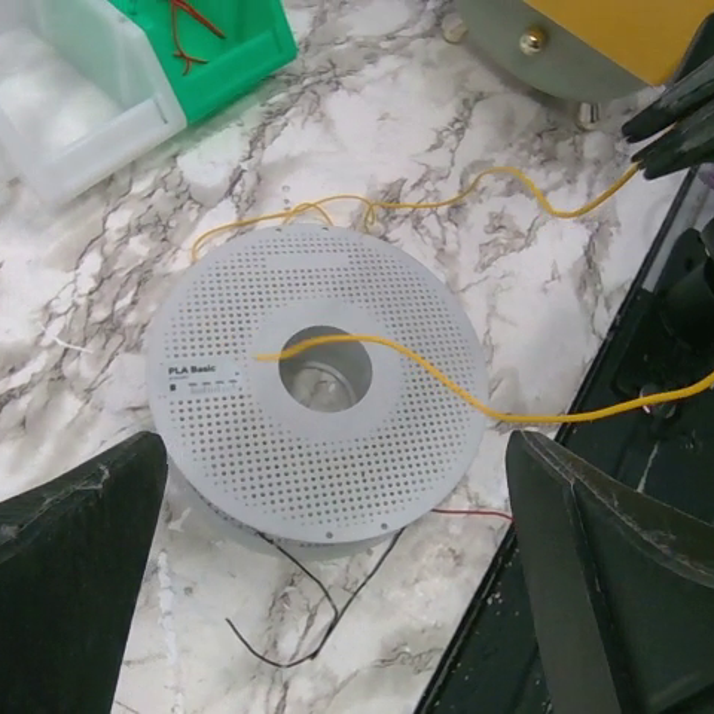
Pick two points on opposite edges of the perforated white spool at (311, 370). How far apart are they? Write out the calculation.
Physical size ~ 19.9 cm
Opposite edges: (248, 232), (386, 535)
Size in pixels = sqrt((386 - 248)**2 + (535 - 232)**2) = 333 px
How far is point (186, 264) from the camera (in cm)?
45.5
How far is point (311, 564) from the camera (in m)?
0.391
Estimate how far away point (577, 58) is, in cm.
54.0
